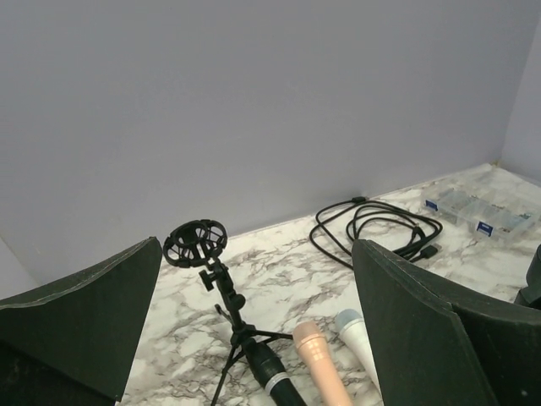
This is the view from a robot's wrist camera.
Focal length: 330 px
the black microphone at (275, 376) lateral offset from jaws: 0.4in right.
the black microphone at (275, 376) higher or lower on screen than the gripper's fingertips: Lower.
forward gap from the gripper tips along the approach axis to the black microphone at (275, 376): 1.2in.
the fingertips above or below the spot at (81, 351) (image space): Above.
